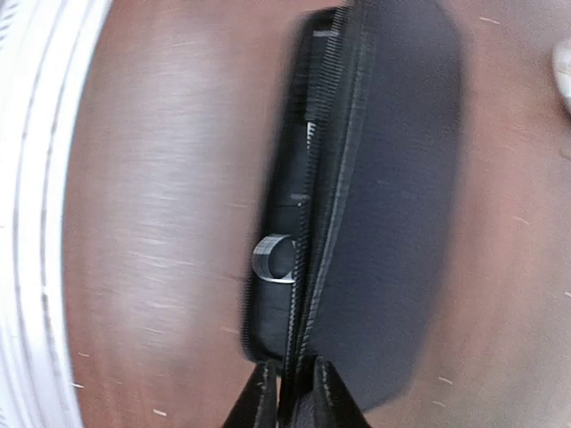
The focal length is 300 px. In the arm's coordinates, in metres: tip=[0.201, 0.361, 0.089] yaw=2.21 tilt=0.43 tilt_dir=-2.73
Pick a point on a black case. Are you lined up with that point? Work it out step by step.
Black case: pixel (373, 176)
Spot straight below the gripper: (282, 314)
Offset right in the image ≈ 0.054 m
Offset up in the image ≈ 0.074 m
Image right, in the arm's axes = (cos(yaw), sin(yaw)) = (cos(2.21), sin(2.21)) = (-0.597, 0.803)
Image up, in the arm's axes = (-sin(yaw), cos(yaw)) = (-0.803, -0.597)
Move = offset right × image right + offset up × image up = 0.054 × (-0.597, 0.803) + 0.074 × (-0.803, -0.597) = (-0.092, -0.001) m
New position = tip + move = (0.201, 0.361) + (-0.092, -0.001) = (0.109, 0.360) m
Distance to move = √((-0.092)² + (-0.001)²) = 0.092 m
Lined up (within 0.02 m)? 0.092 ≥ 0.02, so no
